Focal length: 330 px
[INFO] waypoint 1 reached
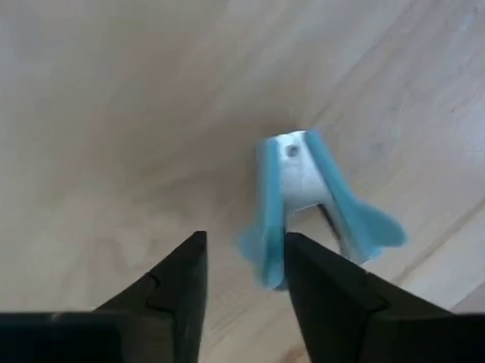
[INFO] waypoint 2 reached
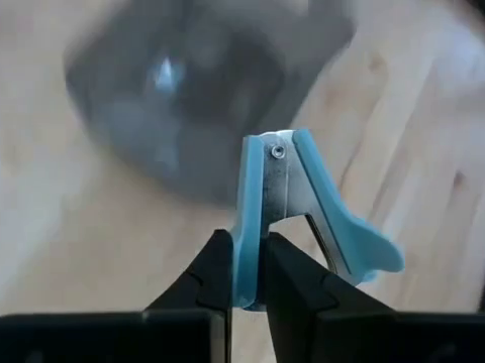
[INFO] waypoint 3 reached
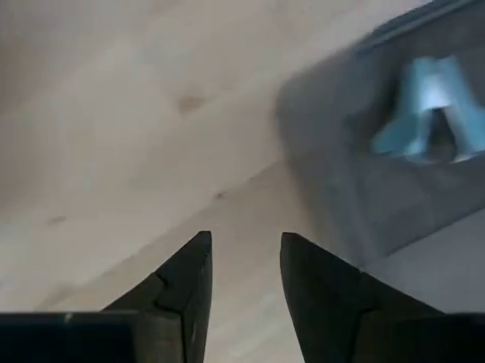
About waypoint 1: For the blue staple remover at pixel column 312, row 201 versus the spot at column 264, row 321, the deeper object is the spot at column 264, row 321.
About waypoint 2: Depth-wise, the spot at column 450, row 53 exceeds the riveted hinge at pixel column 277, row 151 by 13 inches.
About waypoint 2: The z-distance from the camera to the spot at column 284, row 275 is 3 inches.
